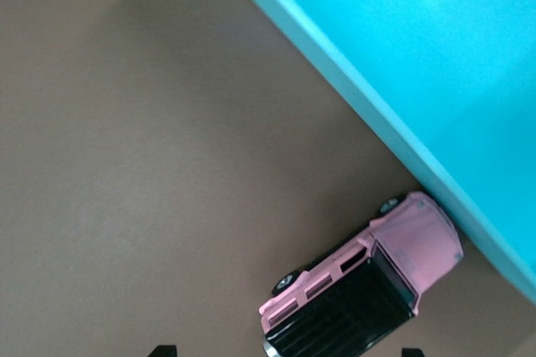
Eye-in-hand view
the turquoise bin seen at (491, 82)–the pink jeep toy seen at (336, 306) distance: 159 millimeters
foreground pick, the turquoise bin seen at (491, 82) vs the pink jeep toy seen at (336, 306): the pink jeep toy
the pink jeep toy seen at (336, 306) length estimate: 126 millimeters
